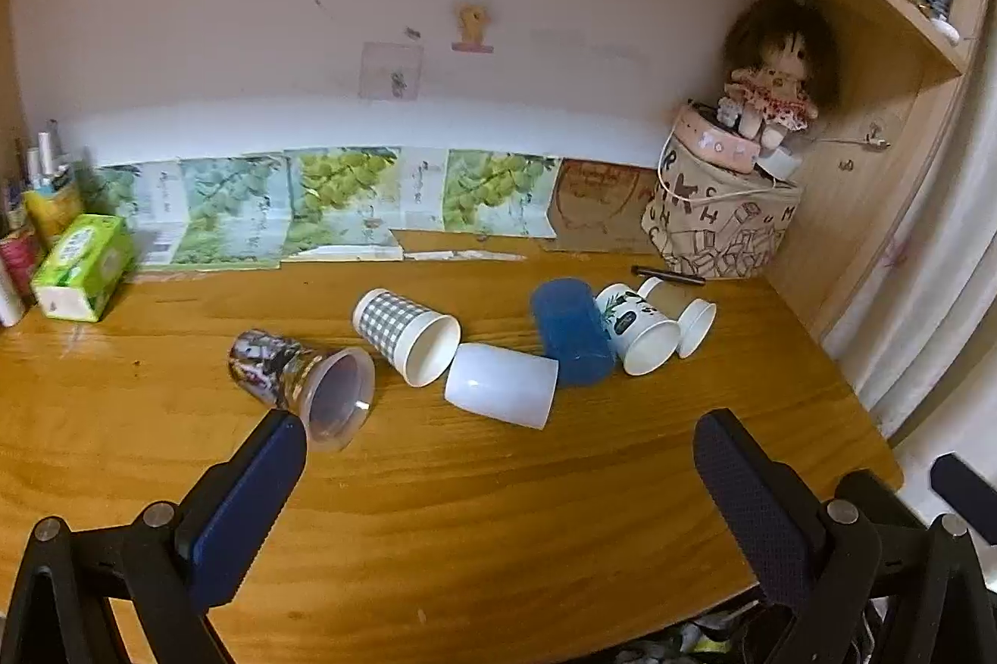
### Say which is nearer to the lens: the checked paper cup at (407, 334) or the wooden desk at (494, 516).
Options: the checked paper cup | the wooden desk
the wooden desk

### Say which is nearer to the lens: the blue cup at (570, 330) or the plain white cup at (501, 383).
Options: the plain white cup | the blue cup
the plain white cup

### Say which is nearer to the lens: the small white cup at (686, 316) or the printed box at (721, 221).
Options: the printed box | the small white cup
the small white cup

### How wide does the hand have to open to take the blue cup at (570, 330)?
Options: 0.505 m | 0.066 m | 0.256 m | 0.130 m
0.066 m

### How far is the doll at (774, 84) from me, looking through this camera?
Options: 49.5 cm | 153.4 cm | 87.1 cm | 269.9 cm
49.5 cm

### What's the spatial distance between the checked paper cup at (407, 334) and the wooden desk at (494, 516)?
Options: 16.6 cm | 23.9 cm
16.6 cm

